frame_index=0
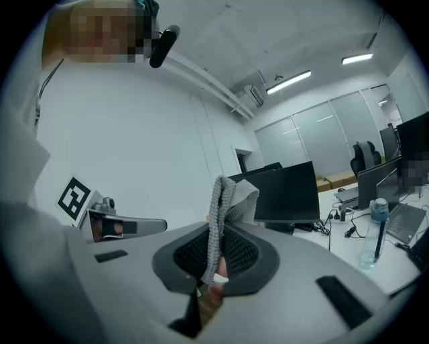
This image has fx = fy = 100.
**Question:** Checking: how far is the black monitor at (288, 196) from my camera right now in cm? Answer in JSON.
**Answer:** {"answer_cm": 47.9}

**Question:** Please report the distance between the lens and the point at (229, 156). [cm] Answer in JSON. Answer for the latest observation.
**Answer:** {"answer_cm": 196.6}

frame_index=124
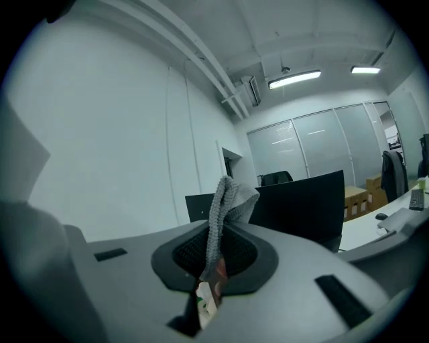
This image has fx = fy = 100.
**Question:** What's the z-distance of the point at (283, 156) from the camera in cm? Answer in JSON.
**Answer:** {"answer_cm": 209.5}

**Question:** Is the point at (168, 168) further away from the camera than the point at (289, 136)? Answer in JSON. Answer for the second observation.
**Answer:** {"answer": false}

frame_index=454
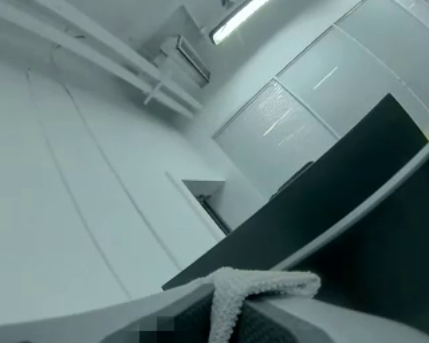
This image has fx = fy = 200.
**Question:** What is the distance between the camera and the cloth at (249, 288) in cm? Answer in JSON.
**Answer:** {"answer_cm": 7.7}

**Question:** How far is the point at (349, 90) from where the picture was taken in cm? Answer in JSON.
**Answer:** {"answer_cm": 220.8}

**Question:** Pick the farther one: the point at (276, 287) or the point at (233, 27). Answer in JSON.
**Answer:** {"answer": "point at (233, 27)"}

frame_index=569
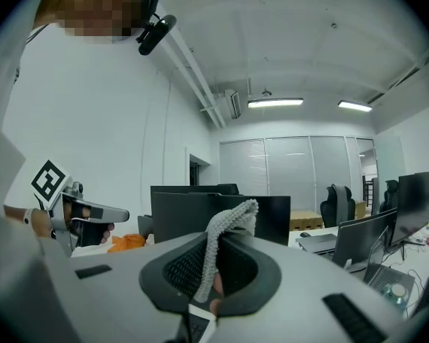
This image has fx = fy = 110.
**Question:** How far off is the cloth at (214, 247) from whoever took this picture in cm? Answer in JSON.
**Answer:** {"answer_cm": 8.1}

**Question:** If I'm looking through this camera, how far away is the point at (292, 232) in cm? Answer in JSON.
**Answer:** {"answer_cm": 88.2}

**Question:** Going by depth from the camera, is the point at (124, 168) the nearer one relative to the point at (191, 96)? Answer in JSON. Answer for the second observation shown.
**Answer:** {"answer": true}

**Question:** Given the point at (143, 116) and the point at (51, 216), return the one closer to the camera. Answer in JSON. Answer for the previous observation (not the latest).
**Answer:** {"answer": "point at (51, 216)"}

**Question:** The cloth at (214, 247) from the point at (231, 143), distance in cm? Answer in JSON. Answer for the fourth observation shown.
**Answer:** {"answer_cm": 306.9}

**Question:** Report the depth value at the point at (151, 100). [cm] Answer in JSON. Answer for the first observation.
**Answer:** {"answer_cm": 102.5}

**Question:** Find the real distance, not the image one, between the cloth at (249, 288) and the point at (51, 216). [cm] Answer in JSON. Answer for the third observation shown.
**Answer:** {"answer_cm": 78.7}

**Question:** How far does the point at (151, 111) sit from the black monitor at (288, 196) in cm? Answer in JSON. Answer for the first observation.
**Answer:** {"answer_cm": 154.7}

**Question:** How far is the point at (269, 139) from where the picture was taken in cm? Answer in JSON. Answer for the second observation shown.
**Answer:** {"answer_cm": 225.0}

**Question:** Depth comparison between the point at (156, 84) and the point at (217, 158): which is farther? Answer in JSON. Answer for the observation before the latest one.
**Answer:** {"answer": "point at (217, 158)"}

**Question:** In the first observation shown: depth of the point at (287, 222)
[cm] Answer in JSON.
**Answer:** {"answer_cm": 48.6}

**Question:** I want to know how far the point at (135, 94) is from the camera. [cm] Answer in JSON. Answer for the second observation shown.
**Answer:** {"answer_cm": 54.3}

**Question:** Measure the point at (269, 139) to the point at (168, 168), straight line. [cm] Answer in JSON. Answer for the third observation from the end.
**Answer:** {"answer_cm": 237.2}

